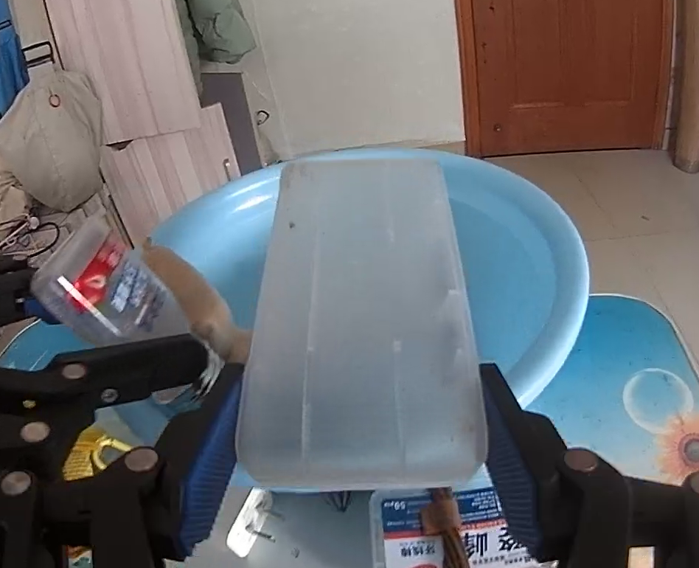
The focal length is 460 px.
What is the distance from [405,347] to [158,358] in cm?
7.6

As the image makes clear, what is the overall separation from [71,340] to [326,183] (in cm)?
33.0

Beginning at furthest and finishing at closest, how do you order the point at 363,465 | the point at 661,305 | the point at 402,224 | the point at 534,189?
the point at 661,305, the point at 534,189, the point at 402,224, the point at 363,465

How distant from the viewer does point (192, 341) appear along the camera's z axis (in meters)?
0.14

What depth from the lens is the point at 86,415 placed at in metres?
0.10

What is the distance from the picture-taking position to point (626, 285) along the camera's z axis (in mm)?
1021

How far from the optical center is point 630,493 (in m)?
0.06

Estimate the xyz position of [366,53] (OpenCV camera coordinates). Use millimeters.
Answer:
(57, -792, 1418)

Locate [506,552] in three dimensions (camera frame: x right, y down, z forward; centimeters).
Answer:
(6.3, 11.2, 15.5)

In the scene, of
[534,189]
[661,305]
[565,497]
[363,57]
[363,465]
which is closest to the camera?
[565,497]

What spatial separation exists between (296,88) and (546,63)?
0.92 m

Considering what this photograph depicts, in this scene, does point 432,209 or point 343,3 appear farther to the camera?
point 343,3

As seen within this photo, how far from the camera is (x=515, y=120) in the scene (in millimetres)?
1533

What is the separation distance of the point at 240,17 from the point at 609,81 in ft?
4.36

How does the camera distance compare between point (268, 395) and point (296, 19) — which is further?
point (296, 19)

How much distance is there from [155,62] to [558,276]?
2.899 ft

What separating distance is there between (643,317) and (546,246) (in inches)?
5.03

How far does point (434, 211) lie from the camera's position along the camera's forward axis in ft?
0.46

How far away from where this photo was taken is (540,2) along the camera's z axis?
1231 mm

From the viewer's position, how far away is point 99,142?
0.90 meters

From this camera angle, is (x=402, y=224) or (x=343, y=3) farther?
(x=343, y=3)

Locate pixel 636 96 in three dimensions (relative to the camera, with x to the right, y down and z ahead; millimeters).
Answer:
(1126, -717, 1400)

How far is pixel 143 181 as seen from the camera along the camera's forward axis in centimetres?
101.8
